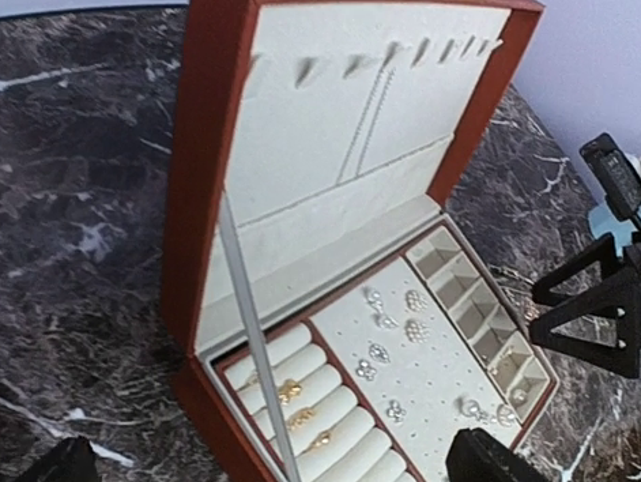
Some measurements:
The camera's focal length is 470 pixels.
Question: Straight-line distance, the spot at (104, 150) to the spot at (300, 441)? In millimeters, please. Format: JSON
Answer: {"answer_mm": 241}

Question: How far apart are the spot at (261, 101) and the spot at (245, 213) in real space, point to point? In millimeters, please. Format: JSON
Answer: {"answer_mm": 57}

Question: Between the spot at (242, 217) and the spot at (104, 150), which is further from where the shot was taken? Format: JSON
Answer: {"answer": "spot at (104, 150)"}

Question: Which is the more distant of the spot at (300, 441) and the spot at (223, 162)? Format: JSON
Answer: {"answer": "spot at (300, 441)"}

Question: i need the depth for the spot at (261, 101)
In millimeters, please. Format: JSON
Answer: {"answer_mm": 157}

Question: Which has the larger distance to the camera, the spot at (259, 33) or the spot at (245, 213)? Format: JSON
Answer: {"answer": "spot at (245, 213)"}

